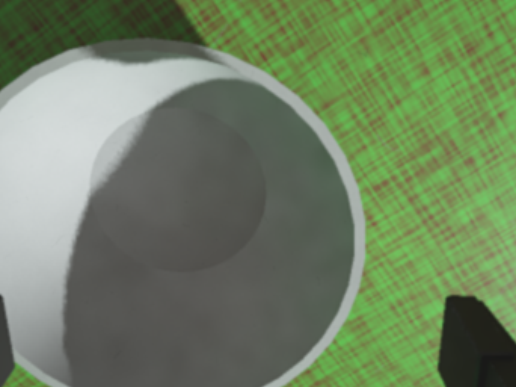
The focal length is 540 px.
[request] Tell me the distance between the camera and the bowl at (157, 227). (Unit: centimetres) Tell me briefly.
[reply] The depth is 19.1 cm.
[request] Move the jaws to point at the spot at (107, 198): how far each way? (Unit: centimetres) Tell me briefly.
[reply] It needs 4.6 cm left and 0.3 cm up.
[request] What is the two-direction offset between the gripper axis and the spot at (12, 44)? (Unit: centimetres) Answer in a sentence.
[reply] Move 7.3 cm left and 5.5 cm up to align with the spot at (12, 44).
[request] how far ahead along the gripper direction is the spot at (12, 44)
(Unit: centimetres) Tell me briefly.
[reply] About 7.5 cm along the axis.
[request] Please report the left/right offset of the bowl at (157, 227) from the gripper. (Unit: centimetres) Tell me briefly.
[reply] I'd say 2.9 cm left.
